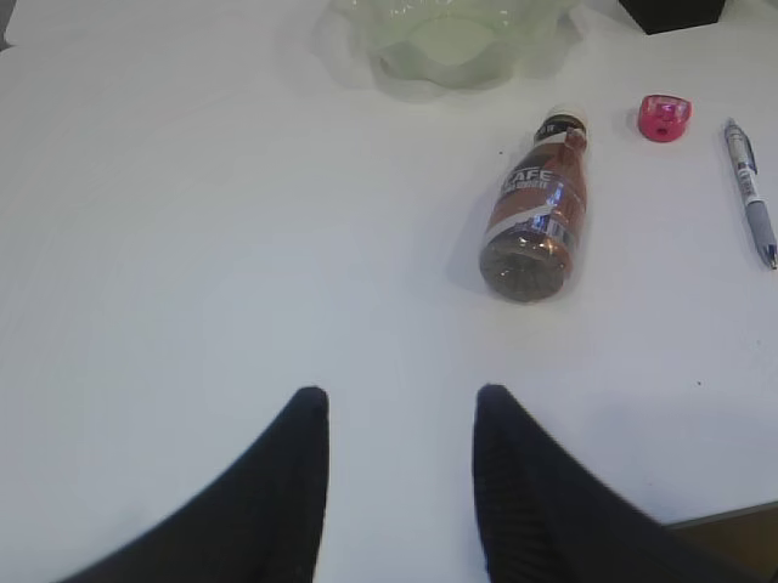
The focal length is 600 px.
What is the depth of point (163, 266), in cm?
44.2
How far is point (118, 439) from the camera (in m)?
0.36
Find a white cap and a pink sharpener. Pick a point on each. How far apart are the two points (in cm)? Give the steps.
White cap: at (571, 109), depth ≈ 45.2 cm
Pink sharpener: at (665, 114), depth ≈ 47.3 cm
Gap across the image ≈ 8.0 cm
Depth gap = 47.3 − 45.2 = 2.1 cm
Straight-line distance = √(gap across the image² + depth gap²) = √(8.0² + 2.1²) = 8.3 cm
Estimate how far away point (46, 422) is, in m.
0.37
